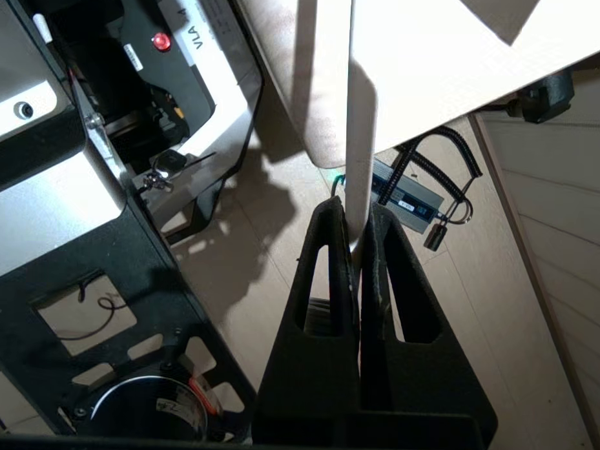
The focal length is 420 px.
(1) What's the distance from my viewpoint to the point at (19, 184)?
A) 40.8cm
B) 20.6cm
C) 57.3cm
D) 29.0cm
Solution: D)
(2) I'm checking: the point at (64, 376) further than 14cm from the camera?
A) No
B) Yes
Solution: B)
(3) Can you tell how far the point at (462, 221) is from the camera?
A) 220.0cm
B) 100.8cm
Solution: B)
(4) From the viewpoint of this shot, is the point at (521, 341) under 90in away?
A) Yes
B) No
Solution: A)
